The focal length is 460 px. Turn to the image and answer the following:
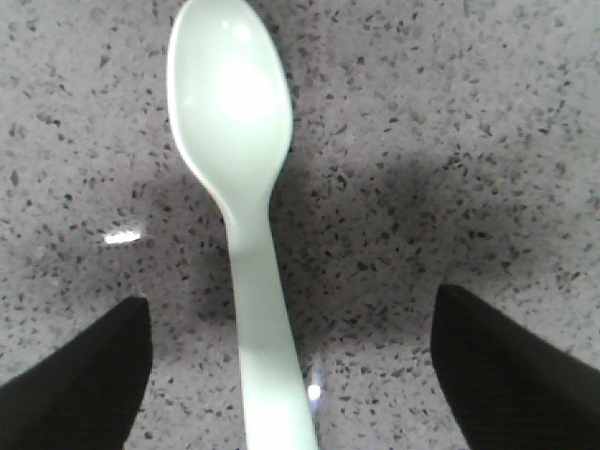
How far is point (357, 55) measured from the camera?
0.463ft

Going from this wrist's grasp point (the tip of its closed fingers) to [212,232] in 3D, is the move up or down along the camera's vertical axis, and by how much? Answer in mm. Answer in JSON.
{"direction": "up", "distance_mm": 22}

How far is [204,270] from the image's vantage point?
14.8 centimetres

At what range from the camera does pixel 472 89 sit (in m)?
0.144

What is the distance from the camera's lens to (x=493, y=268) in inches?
6.04

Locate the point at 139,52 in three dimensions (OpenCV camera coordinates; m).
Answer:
(-0.044, -0.045, 0.138)

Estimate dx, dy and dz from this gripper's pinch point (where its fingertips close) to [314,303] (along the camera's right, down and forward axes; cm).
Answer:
(0.8, 0.2, 3.2)

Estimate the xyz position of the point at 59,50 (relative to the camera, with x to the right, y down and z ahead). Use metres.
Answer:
(-0.067, -0.045, 0.137)

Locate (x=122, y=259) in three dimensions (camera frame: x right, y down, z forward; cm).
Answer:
(-5.3, 1.7, 14.7)

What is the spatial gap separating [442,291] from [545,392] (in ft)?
0.155

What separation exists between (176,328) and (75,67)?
8.6 centimetres

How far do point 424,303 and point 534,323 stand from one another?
0.068m

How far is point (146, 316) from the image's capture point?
105 mm

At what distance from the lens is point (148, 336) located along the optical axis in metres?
0.105

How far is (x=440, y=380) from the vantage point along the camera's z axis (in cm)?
10.6

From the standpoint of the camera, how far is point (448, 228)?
151 mm

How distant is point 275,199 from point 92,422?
83mm

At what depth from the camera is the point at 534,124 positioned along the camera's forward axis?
0.147 metres

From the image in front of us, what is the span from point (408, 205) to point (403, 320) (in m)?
0.038

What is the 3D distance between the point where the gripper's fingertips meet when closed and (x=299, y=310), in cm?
3.2

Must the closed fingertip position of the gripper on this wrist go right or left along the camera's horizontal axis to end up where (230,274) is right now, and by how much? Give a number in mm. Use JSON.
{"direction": "left", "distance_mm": 19}

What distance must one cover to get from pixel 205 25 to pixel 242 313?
0.083 m
